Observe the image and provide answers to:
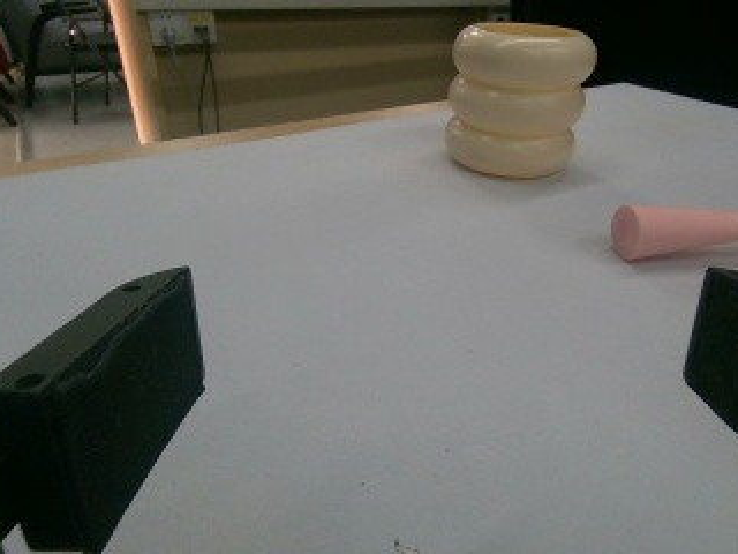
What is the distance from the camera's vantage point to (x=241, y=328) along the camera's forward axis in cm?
22.9

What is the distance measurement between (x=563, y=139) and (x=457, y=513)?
1.008ft

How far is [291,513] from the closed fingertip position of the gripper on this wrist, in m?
0.090

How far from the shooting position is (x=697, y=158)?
17.03 inches

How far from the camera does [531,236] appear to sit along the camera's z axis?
307mm

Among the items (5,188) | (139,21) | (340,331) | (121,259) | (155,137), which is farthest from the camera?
(155,137)

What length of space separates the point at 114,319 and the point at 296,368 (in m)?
0.139

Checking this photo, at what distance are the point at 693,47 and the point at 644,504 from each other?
0.812 metres

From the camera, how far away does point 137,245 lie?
29.2cm

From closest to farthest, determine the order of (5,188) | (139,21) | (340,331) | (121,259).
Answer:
1. (340,331)
2. (121,259)
3. (5,188)
4. (139,21)

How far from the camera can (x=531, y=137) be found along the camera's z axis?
0.362 meters

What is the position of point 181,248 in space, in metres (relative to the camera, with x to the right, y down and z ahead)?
(-0.107, -0.016, 0.289)

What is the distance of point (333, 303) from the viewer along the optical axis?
0.809 feet

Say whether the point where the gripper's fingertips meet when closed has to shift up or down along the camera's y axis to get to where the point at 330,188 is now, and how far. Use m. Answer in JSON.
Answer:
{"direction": "up", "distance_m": 0.066}

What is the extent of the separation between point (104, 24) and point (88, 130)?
65.2 centimetres

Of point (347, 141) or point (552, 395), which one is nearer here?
point (552, 395)

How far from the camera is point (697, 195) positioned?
1.201 feet

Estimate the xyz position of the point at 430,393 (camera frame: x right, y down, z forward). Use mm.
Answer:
(24, 46, 196)

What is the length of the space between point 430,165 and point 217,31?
1.290 meters

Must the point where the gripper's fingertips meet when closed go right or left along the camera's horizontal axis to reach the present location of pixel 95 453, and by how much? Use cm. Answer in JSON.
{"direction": "left", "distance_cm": 4.9}

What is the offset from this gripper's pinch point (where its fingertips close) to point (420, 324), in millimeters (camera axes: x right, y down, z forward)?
(10, 20, 122)

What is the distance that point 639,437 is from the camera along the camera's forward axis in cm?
17.8

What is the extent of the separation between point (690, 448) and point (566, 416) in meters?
0.044

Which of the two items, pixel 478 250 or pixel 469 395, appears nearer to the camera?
pixel 469 395

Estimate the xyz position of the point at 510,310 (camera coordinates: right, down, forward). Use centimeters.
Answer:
(7.0, 1.6, 24.3)

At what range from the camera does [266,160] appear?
1.344ft

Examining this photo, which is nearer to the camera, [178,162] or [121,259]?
[121,259]
